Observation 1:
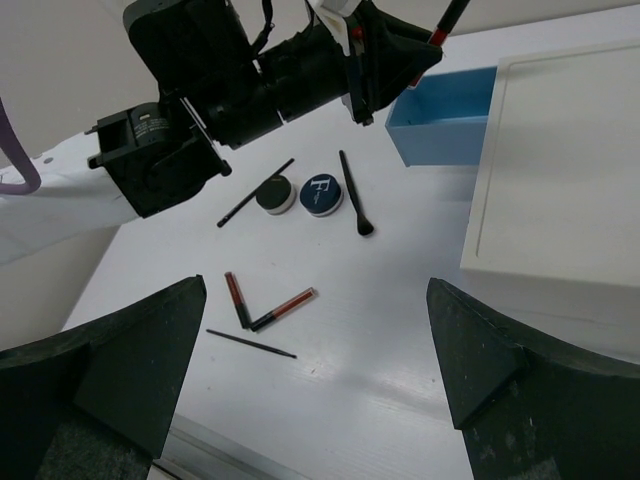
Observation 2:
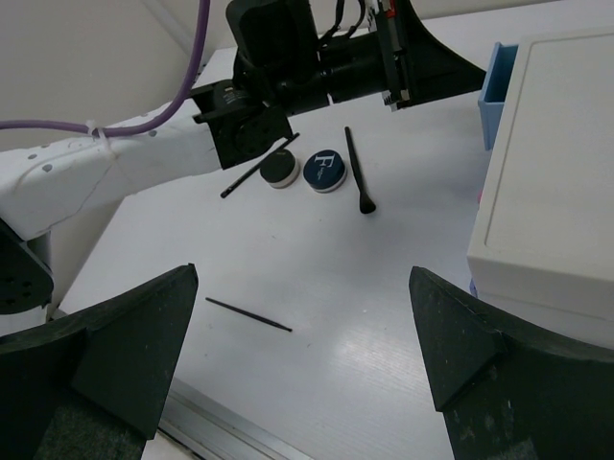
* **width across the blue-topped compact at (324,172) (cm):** 6.3
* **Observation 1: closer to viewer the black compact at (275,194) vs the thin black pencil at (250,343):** thin black pencil
